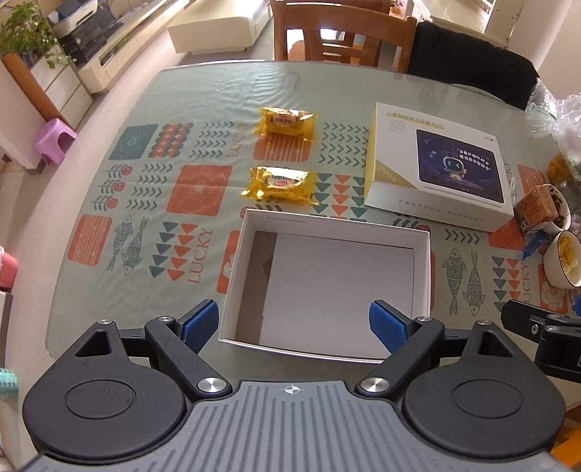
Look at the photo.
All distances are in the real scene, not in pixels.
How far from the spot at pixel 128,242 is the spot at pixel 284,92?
17.1 inches
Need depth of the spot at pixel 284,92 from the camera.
21.6 inches
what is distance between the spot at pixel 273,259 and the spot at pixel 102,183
16.1 inches
